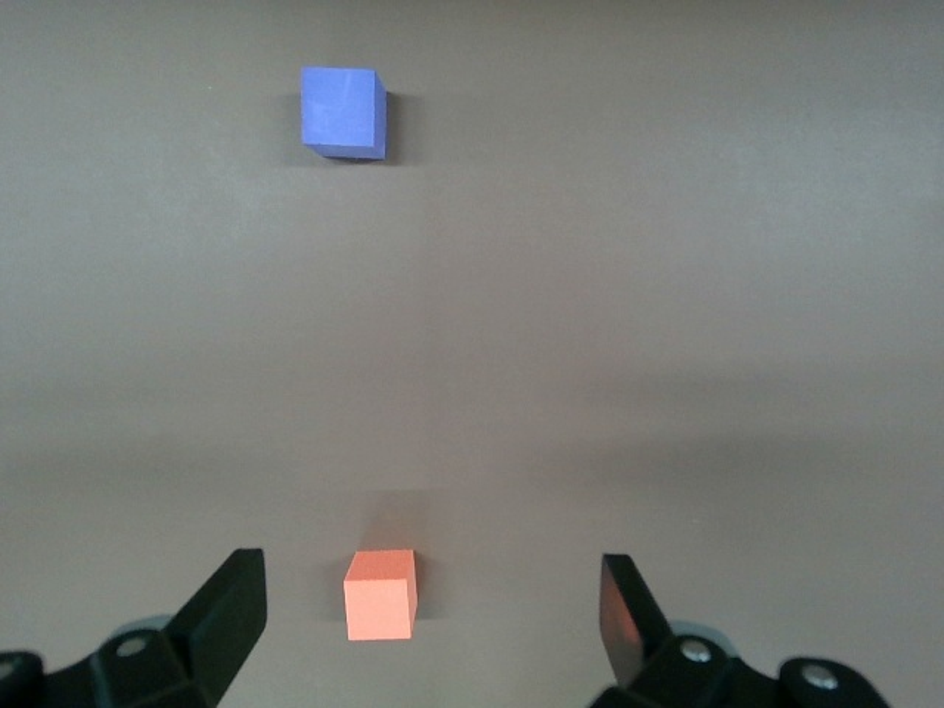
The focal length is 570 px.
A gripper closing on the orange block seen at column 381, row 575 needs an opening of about 7 centimetres.
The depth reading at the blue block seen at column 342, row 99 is 46 centimetres.
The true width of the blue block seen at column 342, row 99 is 7 centimetres.
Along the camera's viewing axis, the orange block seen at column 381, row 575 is 55 centimetres out.
